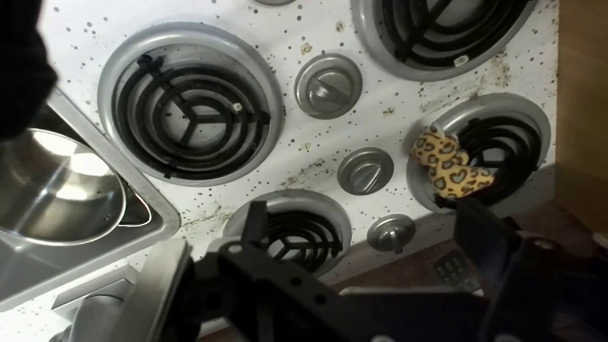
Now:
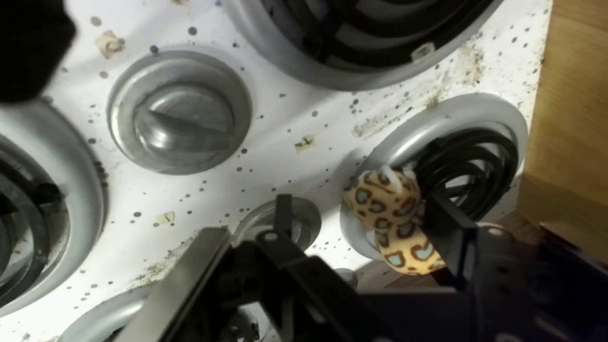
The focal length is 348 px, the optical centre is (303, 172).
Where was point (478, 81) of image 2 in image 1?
[506, 85]
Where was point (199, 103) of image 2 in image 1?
[339, 79]
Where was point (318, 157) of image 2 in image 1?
[395, 122]
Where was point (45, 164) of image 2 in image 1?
[266, 102]
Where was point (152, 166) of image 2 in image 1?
[308, 111]
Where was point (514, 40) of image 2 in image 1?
[531, 59]
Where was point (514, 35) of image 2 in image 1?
[531, 56]
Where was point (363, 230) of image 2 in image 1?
[422, 182]
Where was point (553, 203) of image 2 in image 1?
[576, 186]
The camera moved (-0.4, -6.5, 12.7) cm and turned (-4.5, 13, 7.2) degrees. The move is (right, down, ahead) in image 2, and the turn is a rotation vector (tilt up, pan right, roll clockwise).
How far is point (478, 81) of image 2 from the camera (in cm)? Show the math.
In image 1: (506, 85)
Lens distortion: small
Corrected for the turn = (506, 85) rotated by (4.5, -13, -7.2) degrees = (402, 46)
Shift in x = 402 - 478 = -76 px
Pixels from centre = 402 - 303 = 99 px
Depth = (focal length × move right - pixels from centre × move ahead) / shift = (348 × (-0.4) - 99 × 12.7) / (-76) = (-139.2 - 1257.3) / (-76) = -1396.5 / (-76) = 18.4 cm
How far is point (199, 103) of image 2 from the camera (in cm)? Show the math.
In image 1: (339, 79)
Lens distortion: small
Corrected for the turn = (339, 79) rotated by (4.5, -13, -7.2) degrees = (246, 49)
Shift in y = 49 - 103 = -54 px
Pixels from centre = 49 - 172 = -123 px
Depth = (focal length × move down - pixels from centre × move ahead) / shift = (348 × (-6.5) - (-123) × 12.7) / (-54) = (-2262 - (-1562.1)) / (-54) = -699.9 / (-54) = 13.0 cm
